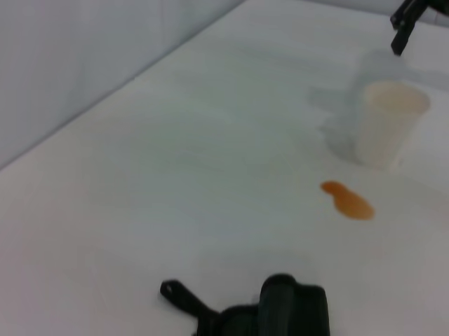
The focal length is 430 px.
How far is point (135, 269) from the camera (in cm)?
36.9
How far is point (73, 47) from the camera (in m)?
0.50
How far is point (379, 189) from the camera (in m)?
0.46
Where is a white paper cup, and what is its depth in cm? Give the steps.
Location: (393, 105)
Endpoints: (361, 161), (405, 84)
Apparent size = sqrt((405 - 361)^2 + (161 - 84)^2) = 89 px
True size: about 9.6 cm
Distance from the camera = focal length * true size / apparent size = 430 * 9.6 / 89 = 46.4 cm
